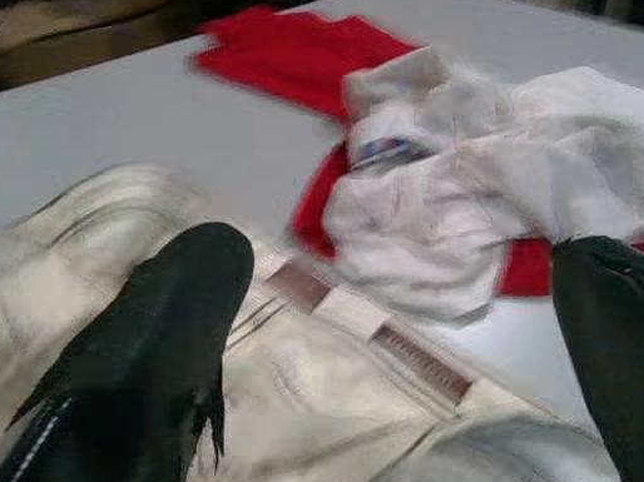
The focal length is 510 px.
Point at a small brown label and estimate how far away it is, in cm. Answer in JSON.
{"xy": [415, 356], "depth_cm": 28.3}
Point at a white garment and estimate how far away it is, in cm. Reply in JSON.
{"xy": [548, 155], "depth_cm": 33.3}
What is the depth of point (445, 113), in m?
0.38
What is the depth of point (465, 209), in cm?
34.4
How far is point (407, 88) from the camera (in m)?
0.41
